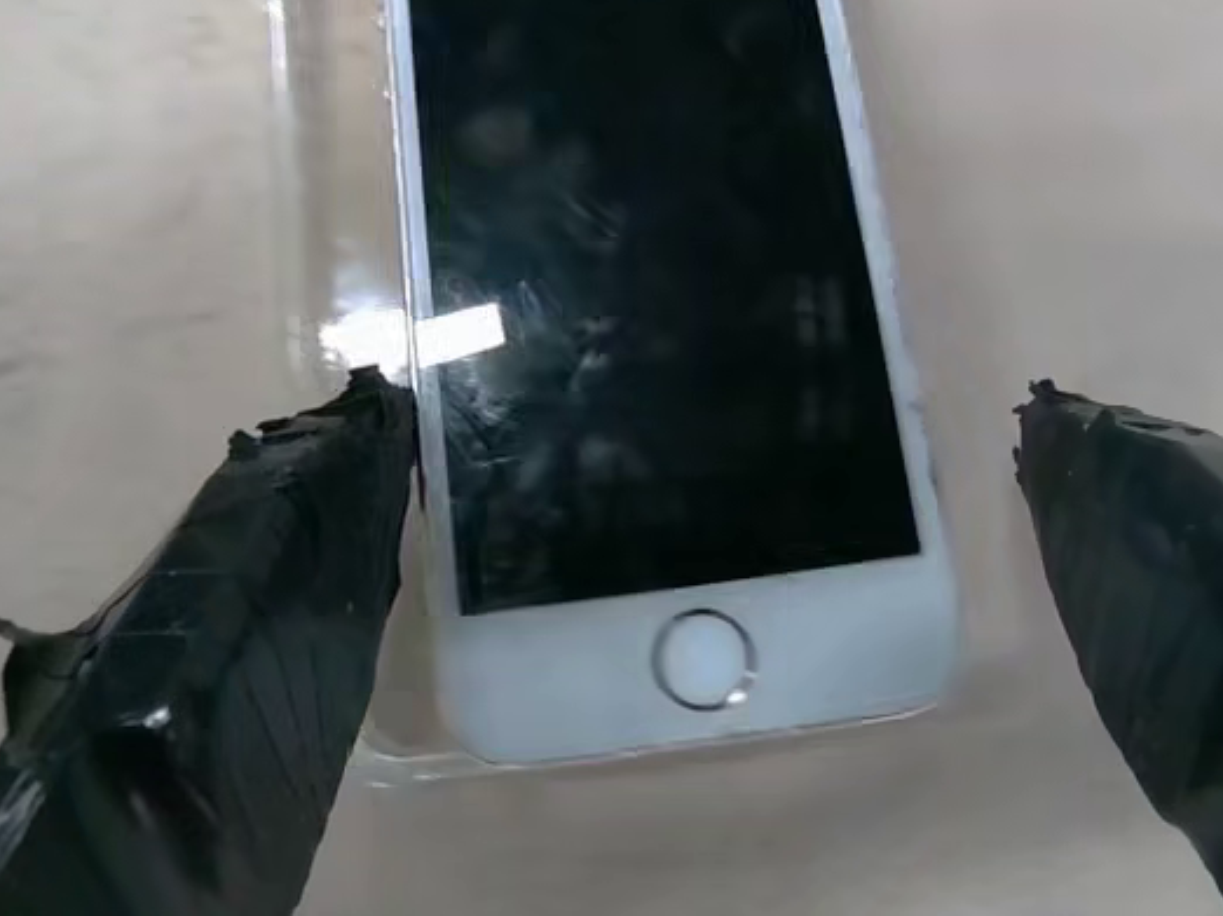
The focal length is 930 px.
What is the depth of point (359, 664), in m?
0.085
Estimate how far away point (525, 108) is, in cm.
10.5
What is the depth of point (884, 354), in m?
0.100
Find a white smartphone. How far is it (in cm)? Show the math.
Location: (687, 530)
Edge pixels: (411, 285), (892, 247)
Apparent size = √((892 − 411)² + (285 − 247)²) = 482 px
True size ≈ 5.3 cm
Distance = focal length × true size ÷ apparent size = 930 × 5.3 ÷ 482 = 10.2 cm
